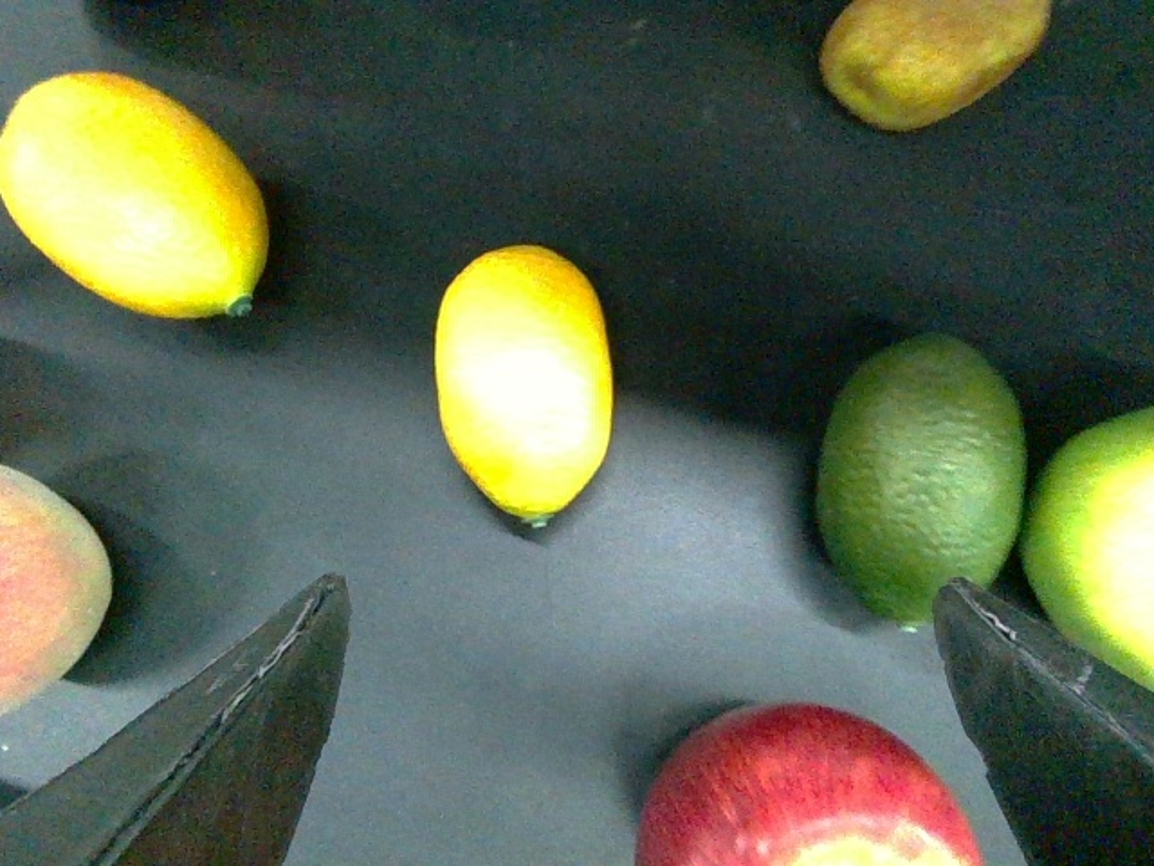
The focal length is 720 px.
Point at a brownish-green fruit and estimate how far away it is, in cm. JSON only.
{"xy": [934, 55], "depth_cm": 23.2}
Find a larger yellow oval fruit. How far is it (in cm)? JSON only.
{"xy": [130, 192], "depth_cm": 20.7}
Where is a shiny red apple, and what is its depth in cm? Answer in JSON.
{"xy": [801, 794], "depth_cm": 16.8}
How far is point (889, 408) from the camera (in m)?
0.202
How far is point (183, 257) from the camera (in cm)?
21.4
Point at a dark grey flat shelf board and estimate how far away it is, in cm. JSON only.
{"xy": [687, 181], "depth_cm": 26.8}
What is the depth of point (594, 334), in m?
0.218
